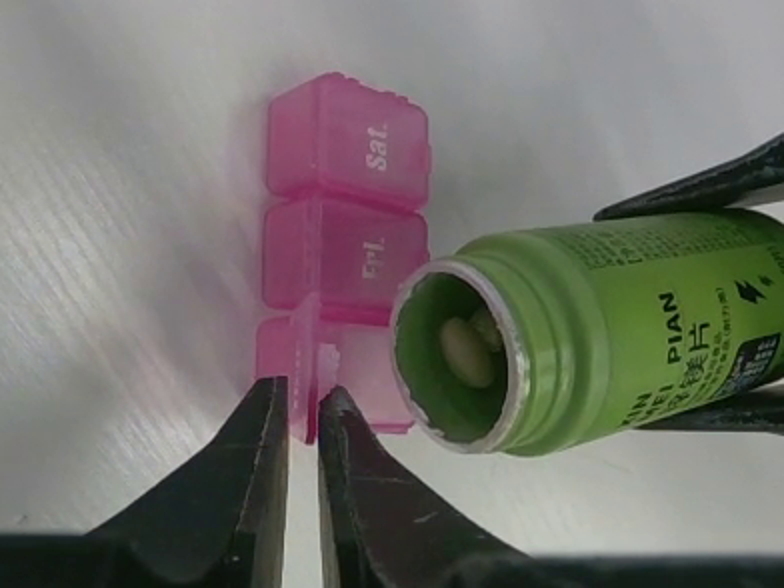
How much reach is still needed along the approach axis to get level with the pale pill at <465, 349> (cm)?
2 centimeters along the approach axis.
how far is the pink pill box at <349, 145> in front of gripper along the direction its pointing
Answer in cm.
About 7 centimeters.
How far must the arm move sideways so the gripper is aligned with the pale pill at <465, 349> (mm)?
It comes to 36 millimeters to the right.
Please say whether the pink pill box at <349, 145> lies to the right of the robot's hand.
yes
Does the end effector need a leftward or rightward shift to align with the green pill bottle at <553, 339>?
Right, judging by the image.
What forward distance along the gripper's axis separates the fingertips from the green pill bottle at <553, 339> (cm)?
Roughly 1 centimeter ahead of the tips.
